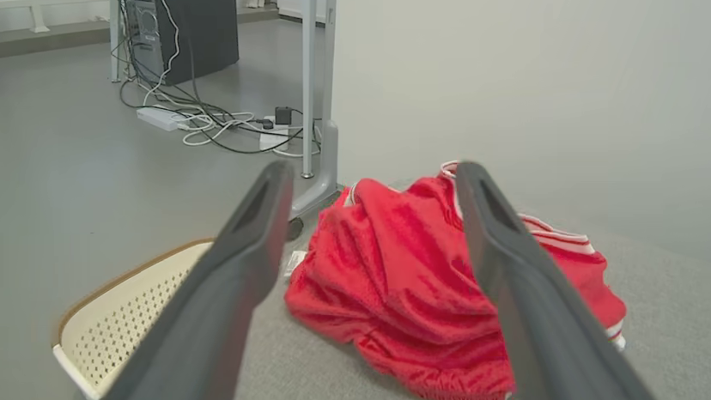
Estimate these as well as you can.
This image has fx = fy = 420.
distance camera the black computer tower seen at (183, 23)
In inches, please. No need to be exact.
70 in.
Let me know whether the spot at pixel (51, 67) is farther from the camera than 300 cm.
Nope.
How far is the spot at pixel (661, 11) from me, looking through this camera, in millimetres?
560 mm.
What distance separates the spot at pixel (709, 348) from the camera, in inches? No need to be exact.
13 in.
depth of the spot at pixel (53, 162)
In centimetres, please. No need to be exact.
137 cm.
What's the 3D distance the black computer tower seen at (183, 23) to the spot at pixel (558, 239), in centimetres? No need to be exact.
189 cm.
